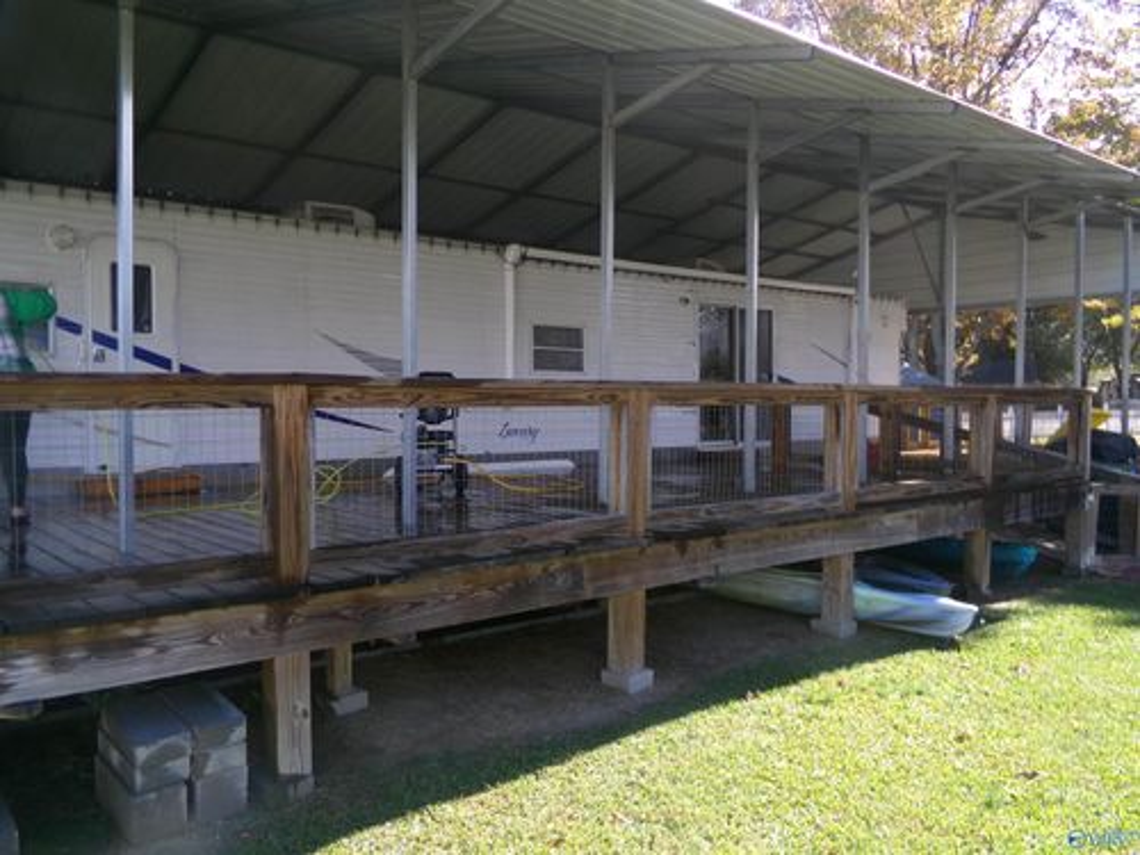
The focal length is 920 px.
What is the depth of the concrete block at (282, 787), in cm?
380.9
